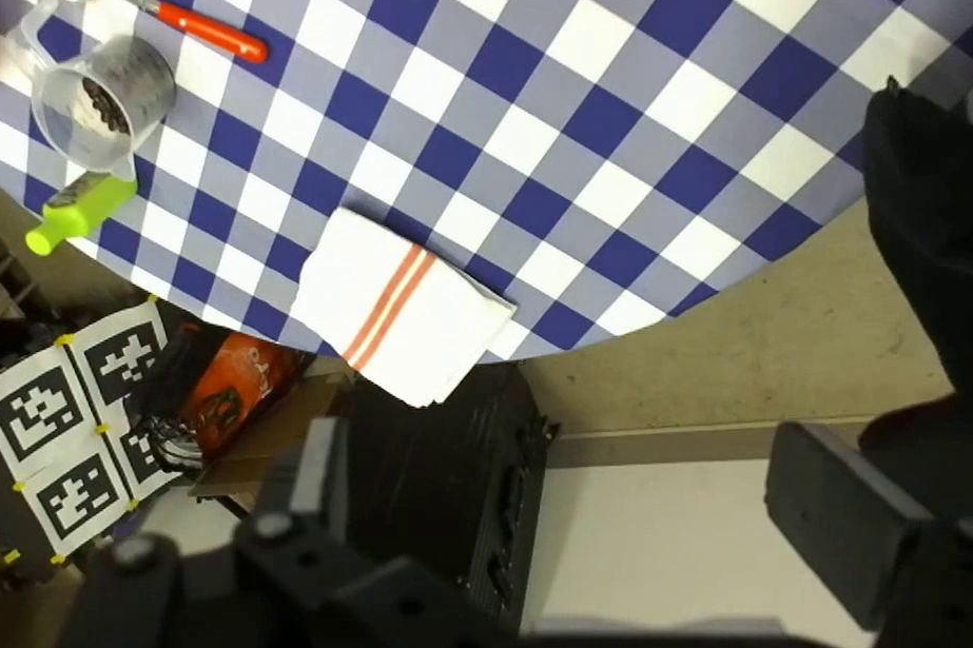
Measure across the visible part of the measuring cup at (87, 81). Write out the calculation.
Physical size ≈ 9.3 cm
Endpoints: (53, 147), (110, 39)
Size in the image = √((110 - 53)² + (147 - 39)²) = 122 px
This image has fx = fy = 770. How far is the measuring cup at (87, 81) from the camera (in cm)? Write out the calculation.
Depth = focal length × physical size / size in the image = 770 × 9.3 / 122 = 58.7 cm
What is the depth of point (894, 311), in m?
1.355
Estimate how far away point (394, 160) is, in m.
0.618
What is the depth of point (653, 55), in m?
0.510
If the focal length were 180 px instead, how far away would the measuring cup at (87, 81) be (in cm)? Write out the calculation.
Depth = focal length × physical size / size in the image = 180 × 9.3 / 122 = 13.7 cm
